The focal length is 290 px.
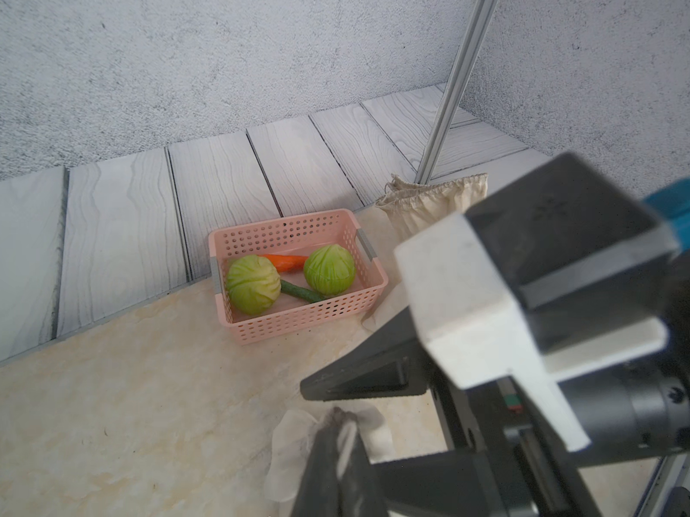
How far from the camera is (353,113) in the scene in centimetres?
61.7

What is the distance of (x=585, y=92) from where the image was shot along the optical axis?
1.916ft

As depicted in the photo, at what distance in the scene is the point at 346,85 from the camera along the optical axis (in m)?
0.573

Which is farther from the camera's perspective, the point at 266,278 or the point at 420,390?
the point at 266,278

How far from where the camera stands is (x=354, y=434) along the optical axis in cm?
8.6

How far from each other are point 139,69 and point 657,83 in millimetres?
773

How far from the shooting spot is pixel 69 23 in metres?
0.304

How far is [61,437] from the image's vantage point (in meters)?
0.360

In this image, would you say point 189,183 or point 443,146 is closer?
point 189,183

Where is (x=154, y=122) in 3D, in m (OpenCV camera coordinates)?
(-0.272, -0.181, 0.406)

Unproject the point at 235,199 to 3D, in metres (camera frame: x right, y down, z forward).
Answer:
(-0.203, -0.100, 0.531)

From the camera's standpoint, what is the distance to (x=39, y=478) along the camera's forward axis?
1.087ft

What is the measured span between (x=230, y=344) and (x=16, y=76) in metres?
0.400

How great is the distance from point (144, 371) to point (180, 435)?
0.380ft

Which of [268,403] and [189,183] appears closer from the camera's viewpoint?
[268,403]

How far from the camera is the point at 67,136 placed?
35.6cm

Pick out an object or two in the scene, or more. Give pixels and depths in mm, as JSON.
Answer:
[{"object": "pink perforated basket", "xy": [299, 320], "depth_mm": 487}]

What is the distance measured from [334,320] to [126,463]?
35.6cm
